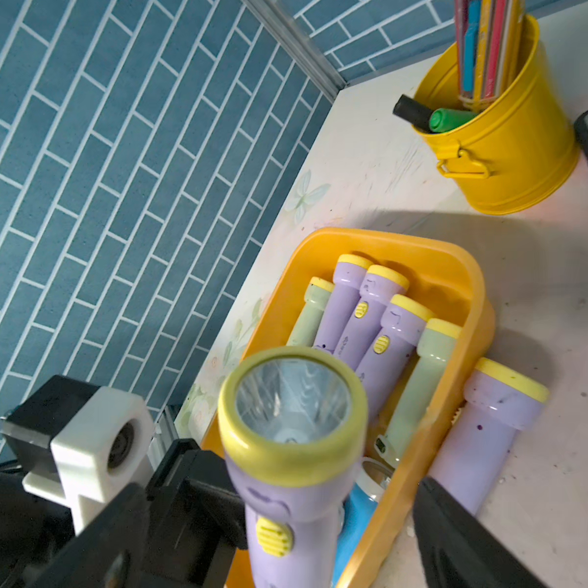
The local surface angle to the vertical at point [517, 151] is 0 deg.
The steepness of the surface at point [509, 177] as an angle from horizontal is 87 deg.
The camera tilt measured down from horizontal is 35 deg.
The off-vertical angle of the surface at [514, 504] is 90 deg.
